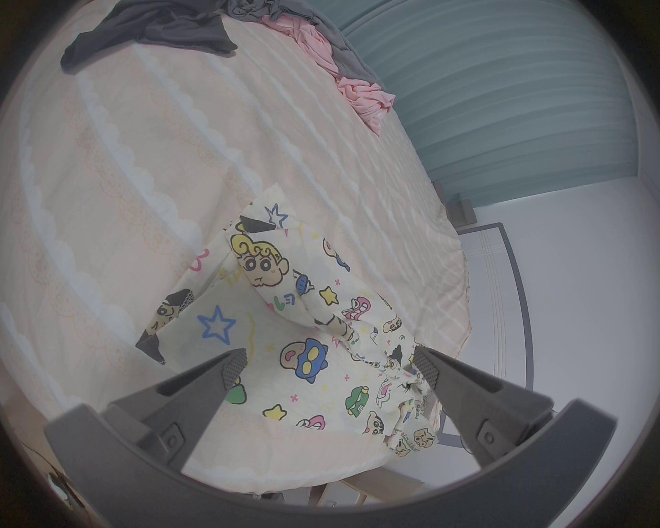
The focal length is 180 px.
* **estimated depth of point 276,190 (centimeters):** 16.6
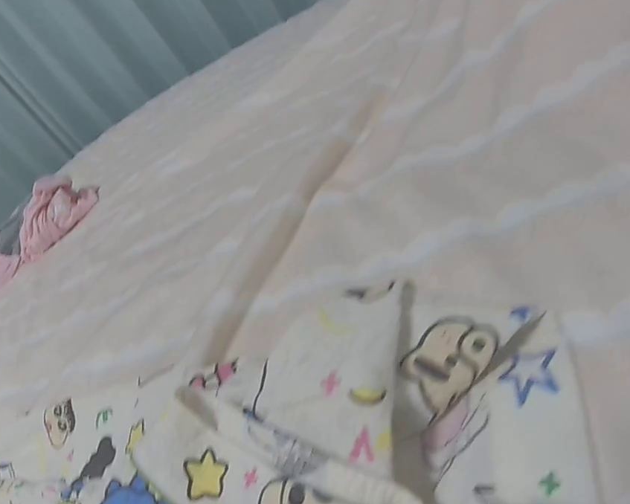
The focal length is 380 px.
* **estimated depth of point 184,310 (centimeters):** 28.0
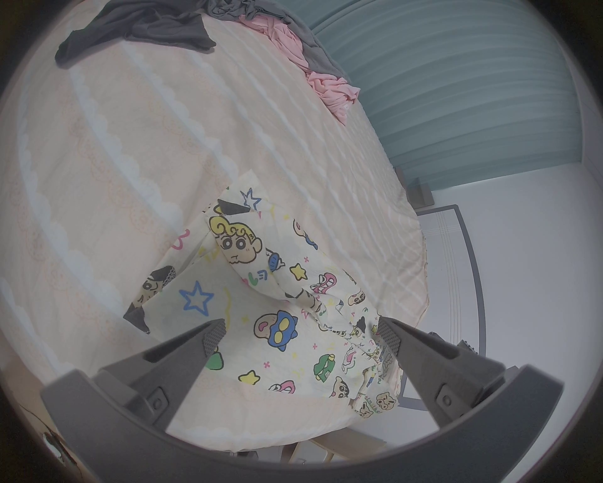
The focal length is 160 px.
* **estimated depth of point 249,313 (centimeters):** 13.4
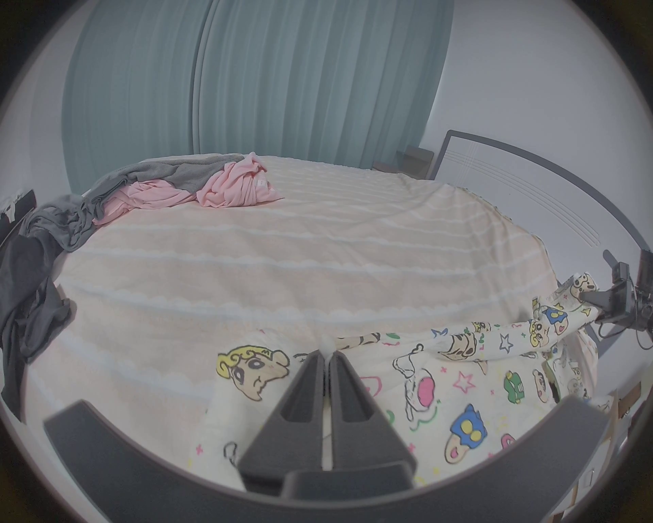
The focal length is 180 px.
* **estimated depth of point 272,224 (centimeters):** 30.3
